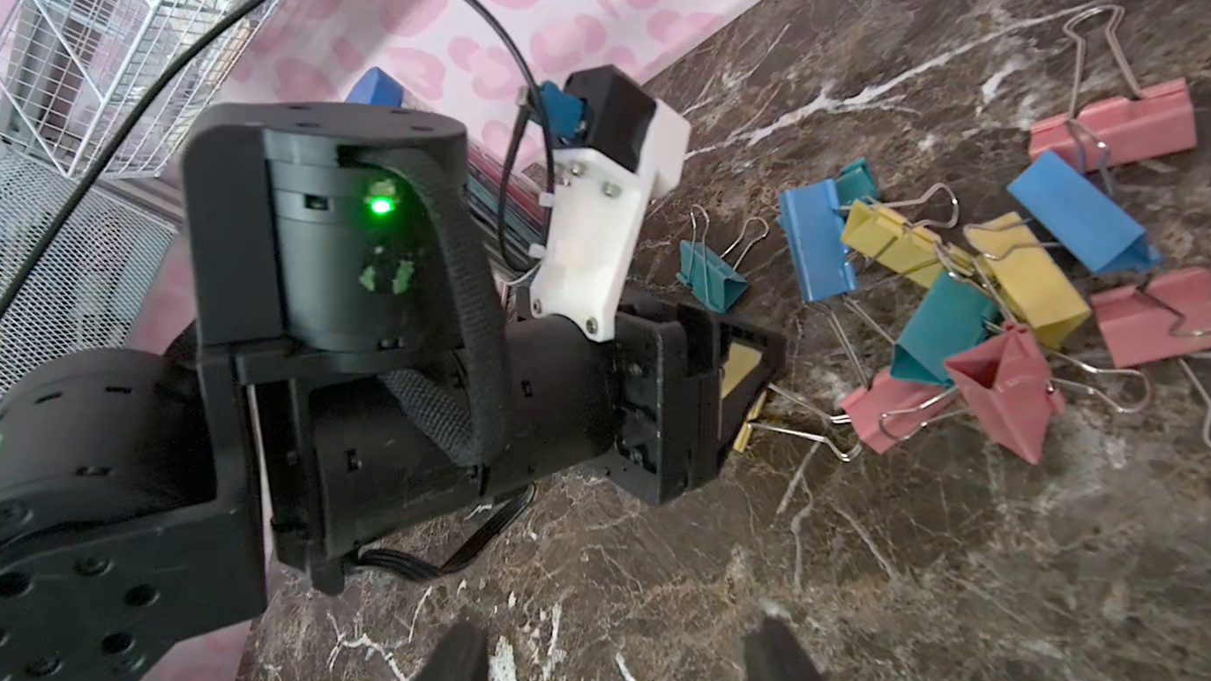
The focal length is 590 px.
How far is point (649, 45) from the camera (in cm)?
53.3
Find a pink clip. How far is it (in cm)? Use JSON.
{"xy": [1203, 308], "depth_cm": 20.0}
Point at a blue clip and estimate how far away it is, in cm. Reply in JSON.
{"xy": [1056, 194], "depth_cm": 23.7}
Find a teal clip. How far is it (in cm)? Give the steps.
Position in the image: (944, 330)
Edge pixels: (913, 381), (975, 286)
Span in the image = sqrt((975 - 913)**2 + (381 - 286)**2) = 113 px
Physical span ~ 4.9 cm
Distance = focal length * physical span / span in the image = 590 * 4.9 / 113 = 25.6 cm
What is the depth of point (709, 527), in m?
0.32
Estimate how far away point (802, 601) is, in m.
0.27
